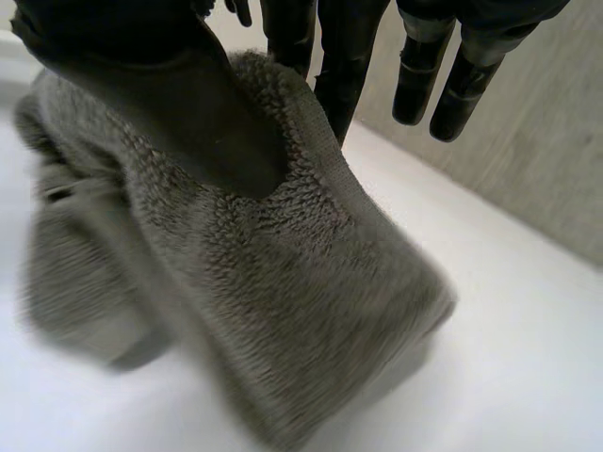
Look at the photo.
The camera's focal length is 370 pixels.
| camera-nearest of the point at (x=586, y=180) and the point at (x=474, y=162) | the point at (x=586, y=180) |
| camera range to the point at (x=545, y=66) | 55 cm |
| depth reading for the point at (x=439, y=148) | 69 cm |
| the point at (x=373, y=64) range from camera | 77 cm |
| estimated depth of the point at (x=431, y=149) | 70 cm |
